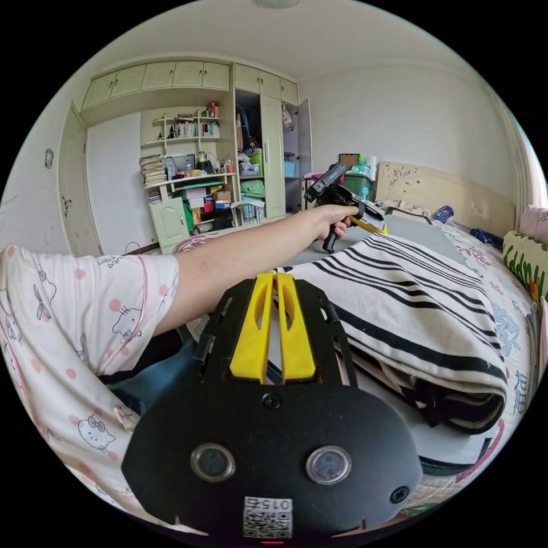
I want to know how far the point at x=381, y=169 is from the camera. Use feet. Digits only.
7.3
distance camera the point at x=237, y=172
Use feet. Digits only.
8.9
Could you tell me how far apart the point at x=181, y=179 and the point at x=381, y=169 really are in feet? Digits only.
11.9
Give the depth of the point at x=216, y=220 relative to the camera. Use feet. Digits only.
10.7
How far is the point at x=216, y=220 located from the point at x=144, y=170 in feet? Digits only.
5.9
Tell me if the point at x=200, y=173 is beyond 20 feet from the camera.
no
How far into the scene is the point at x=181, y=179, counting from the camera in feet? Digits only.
7.2
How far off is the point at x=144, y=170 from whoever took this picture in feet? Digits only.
5.8
